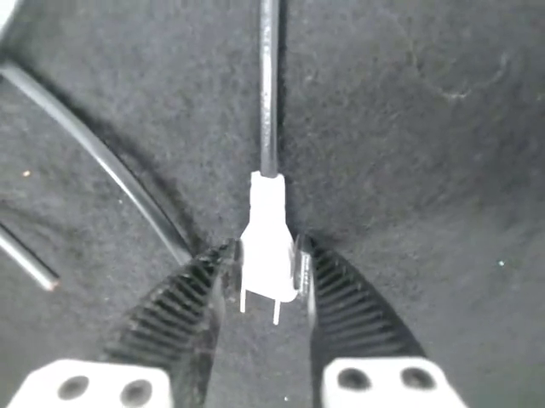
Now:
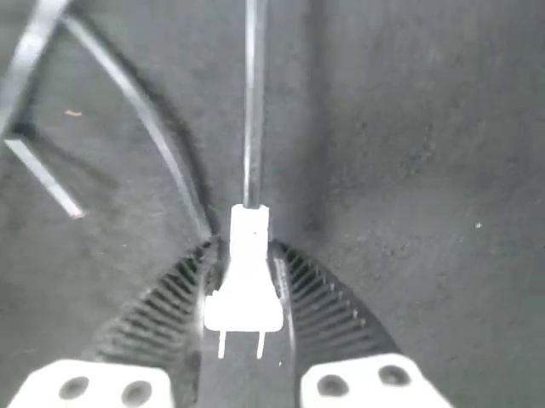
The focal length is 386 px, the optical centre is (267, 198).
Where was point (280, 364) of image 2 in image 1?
[287, 391]
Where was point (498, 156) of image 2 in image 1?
[530, 192]
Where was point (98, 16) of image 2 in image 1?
[32, 59]
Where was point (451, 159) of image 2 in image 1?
[476, 197]
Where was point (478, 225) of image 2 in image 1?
[500, 263]
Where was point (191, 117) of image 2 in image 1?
[166, 168]
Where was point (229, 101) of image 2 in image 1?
[211, 149]
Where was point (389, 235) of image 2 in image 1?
[402, 274]
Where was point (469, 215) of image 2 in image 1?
[492, 252]
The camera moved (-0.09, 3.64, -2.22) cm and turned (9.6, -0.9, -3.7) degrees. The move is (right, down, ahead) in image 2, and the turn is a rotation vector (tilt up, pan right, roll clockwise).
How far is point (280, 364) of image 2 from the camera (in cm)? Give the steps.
Match in image 1: (287, 391)
Lens distortion: small
With the camera's turn undone = (287, 391) rotated by (-9.6, 0.9, 3.7) degrees = (279, 482)
Disparity in y = 482 - 364 = 118 px
Pixels from centre = 482 - 198 = 284 px
Depth = (focal length * move down - pixels from centre * move ahead) / disparity = (386 * 3.64 - 284 * (-2.22)) / 118 = (1405.04 - (-630.48)) / 118 = 2035.52 / 118 = 17.3 cm
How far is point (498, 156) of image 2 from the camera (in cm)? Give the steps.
Match in image 1: (530, 192)
Lens distortion: small
With the camera's turn undone = (530, 192) rotated by (-9.6, 0.9, 3.7) degrees = (541, 275)
Disparity in y = 275 - 156 = 119 px
Pixels from centre = 275 - 198 = 77 px
Depth = (focal length * move down - pixels from centre * move ahead) / disparity = (386 * 3.64 - 77 * (-2.22)) / 119 = (1405.04 - (-170.94)) / 119 = 1575.98 / 119 = 13.2 cm
